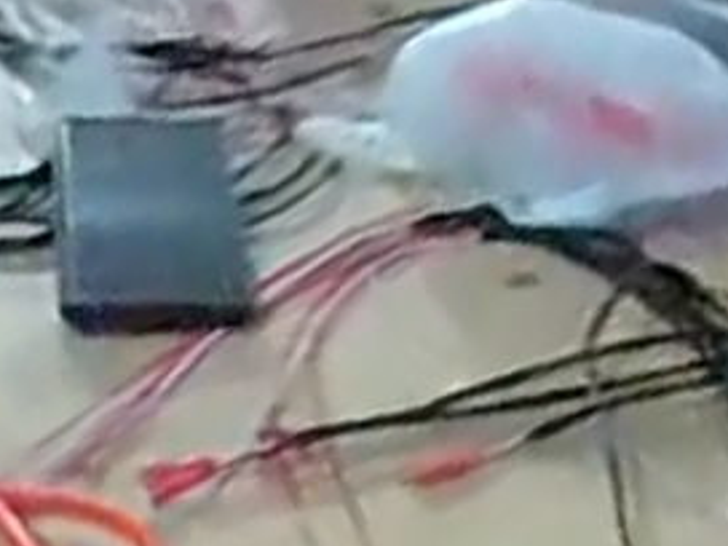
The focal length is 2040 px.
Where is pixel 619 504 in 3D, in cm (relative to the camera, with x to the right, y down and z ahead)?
(8.7, 7.9, 69.4)

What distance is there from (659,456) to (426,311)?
159mm

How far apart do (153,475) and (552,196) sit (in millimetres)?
250

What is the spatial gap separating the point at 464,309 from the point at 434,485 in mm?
145

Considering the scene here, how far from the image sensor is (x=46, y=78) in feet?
3.241

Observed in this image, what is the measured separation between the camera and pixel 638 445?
72.1cm

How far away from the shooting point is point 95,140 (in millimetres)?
949

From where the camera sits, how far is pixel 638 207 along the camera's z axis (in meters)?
0.883

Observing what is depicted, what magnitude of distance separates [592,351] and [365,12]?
17.48 inches

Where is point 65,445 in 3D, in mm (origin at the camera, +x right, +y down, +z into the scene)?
(-108, 63, 741)

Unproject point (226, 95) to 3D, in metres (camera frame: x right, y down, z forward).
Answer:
(-0.068, -0.088, 1.014)

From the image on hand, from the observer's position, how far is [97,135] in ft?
3.123

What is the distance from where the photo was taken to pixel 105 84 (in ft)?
3.189

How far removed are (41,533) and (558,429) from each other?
189 mm

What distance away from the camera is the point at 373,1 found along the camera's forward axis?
1.174 metres

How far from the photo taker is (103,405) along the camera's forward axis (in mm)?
754

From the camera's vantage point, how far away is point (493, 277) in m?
0.859

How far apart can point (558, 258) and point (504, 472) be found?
0.539 ft
